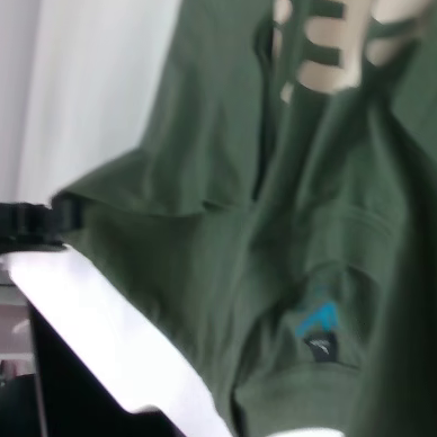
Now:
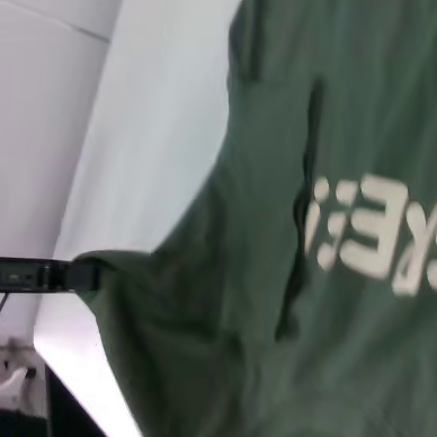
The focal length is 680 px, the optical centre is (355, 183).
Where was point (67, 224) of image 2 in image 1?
[30, 147]
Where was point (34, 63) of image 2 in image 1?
out of view
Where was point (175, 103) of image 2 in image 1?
out of view
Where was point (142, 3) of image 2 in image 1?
out of view
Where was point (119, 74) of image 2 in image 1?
out of view
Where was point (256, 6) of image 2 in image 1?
out of view
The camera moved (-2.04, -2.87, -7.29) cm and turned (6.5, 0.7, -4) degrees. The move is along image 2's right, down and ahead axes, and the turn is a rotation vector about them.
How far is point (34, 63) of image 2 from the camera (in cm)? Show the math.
In image 1: out of view, so can't triangulate
Estimated depth ≈ 90.1 cm
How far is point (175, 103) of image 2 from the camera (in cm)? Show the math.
In image 1: out of view, so can't triangulate
Estimated depth ≈ 67.8 cm
